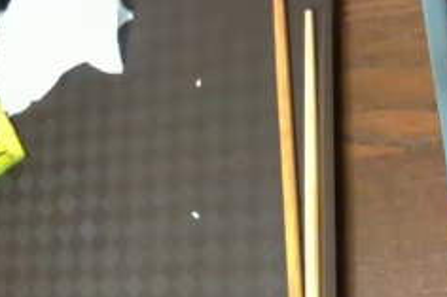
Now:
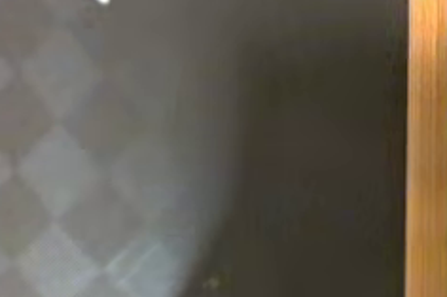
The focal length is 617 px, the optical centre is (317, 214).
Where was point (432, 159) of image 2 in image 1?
[287, 114]
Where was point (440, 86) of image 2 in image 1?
[288, 94]
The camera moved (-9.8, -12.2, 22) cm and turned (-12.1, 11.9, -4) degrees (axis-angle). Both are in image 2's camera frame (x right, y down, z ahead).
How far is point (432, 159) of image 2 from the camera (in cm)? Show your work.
In image 1: (287, 114)
Lens distortion: small
Corrected for the turn = (287, 114) rotated by (12.1, -11.9, 4) degrees = (162, -40)
Parallax in x = 162 − 432 = -270 px
Pixels from centre = 162 − 317 = -155 px
Depth = (focal length × move right − pixels from centre × move ahead) / parallax = (617 × (-9.8) − (-155) × 22) / (-270) = (-6046.6 − (-3410)) / (-270) = -2636.6 / (-270) = 9.8 cm
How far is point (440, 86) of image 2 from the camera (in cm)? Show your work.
In image 1: (288, 94)
Lens distortion: small
Corrected for the turn = (288, 94) rotated by (12.1, -11.9, 4) degrees = (164, -63)
Parallax in x = 164 − 440 = -276 px
Pixels from centre = 164 − 317 = -153 px
Depth = (focal length × move right − pixels from centre × move ahead) / parallax = (617 × (-9.8) − (-153) × 22) / (-276) = (-6046.6 − (-3366)) / (-276) = -2680.6 / (-276) = 9.7 cm
